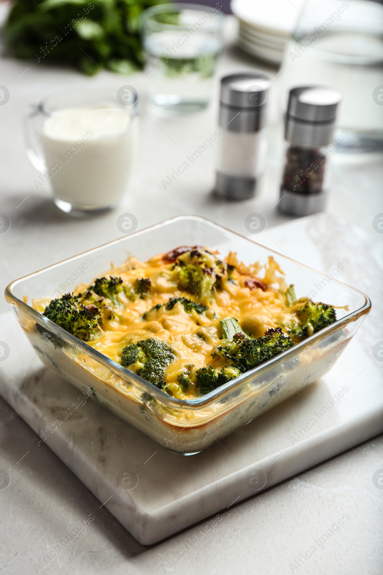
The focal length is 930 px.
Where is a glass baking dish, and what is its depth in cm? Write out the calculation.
Location: (151, 399)
Edge pixels: (19, 322), (341, 351)
Size in the image = √((341 - 19)² + (351 - 322)²) = 323 px
True size ≈ 17.5 cm
Depth = focal length · true size / size in the image = 930 · 17.5 / 323 = 50.4 cm
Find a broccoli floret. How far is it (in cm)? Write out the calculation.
Location: (253, 349)
Edge pixels: (213, 357), (291, 341)
Size in the image = √((291 - 213)² + (357 - 341)²) = 80 px
True size ≈ 4.3 cm
Depth = focal length · true size / size in the image = 930 · 4.3 / 80 = 50.0 cm
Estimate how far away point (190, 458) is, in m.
0.496
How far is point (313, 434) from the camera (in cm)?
50.9
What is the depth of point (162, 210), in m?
0.750
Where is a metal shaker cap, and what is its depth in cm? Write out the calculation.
Location: (311, 115)
Edge pixels: (300, 145), (321, 86)
Size in the image = √((321 - 300)² + (145 - 86)²) = 63 px
True size ≈ 4.8 cm
Depth = focal length · true size / size in the image = 930 · 4.8 / 63 = 70.9 cm
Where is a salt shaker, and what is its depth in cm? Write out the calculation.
Location: (307, 149)
Edge pixels: (301, 214), (316, 85)
Size in the image = √((316 - 301)² + (214 - 85)²) = 130 px
True size ≈ 10.1 cm
Depth = focal length · true size / size in the image = 930 · 10.1 / 130 = 72.3 cm
